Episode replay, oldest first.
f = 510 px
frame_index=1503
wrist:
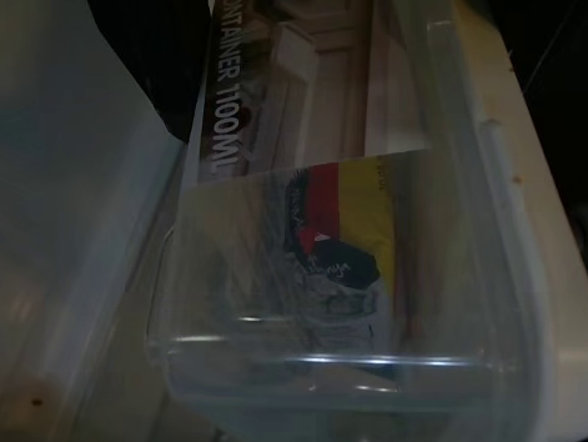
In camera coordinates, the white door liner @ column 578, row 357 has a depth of 62 mm.
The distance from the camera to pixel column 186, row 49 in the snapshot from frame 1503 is 77 mm.
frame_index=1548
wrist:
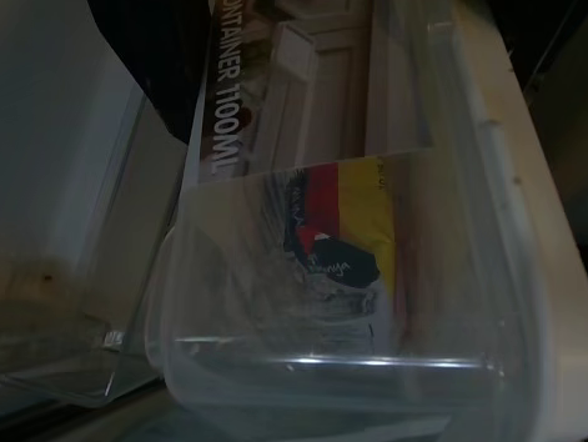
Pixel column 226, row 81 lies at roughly 81 mm from the camera.
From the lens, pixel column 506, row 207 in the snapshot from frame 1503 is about 57 mm away.
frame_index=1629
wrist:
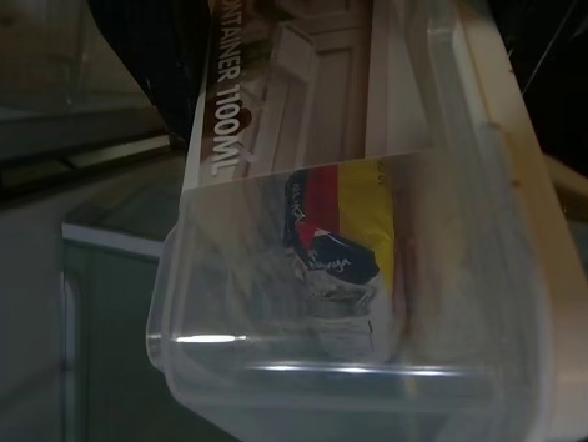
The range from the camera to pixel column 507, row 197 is 63 mm.
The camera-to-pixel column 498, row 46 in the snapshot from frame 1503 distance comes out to 63 mm.
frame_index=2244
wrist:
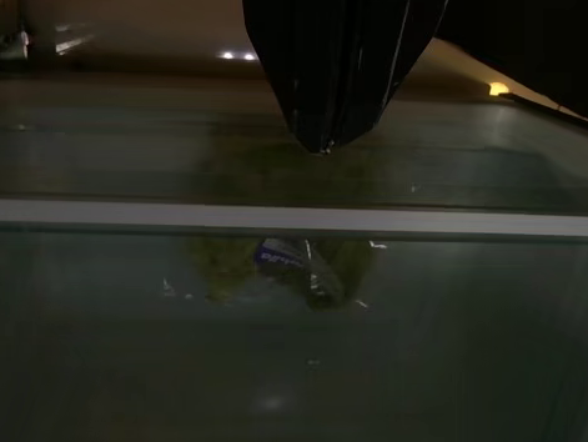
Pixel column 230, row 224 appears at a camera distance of 286 mm.
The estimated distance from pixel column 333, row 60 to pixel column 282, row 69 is 8 mm.
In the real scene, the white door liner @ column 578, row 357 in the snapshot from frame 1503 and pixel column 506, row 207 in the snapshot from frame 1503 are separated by 21 mm, point to point.
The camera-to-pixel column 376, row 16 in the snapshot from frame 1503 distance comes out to 80 mm.
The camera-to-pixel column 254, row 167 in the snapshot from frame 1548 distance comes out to 80 mm.
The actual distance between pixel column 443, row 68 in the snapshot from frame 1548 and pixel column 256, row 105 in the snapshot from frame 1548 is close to 29 mm.
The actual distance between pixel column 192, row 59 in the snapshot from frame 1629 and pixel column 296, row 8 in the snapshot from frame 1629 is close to 23 mm.
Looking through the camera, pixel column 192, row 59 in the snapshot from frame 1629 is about 78 mm away.
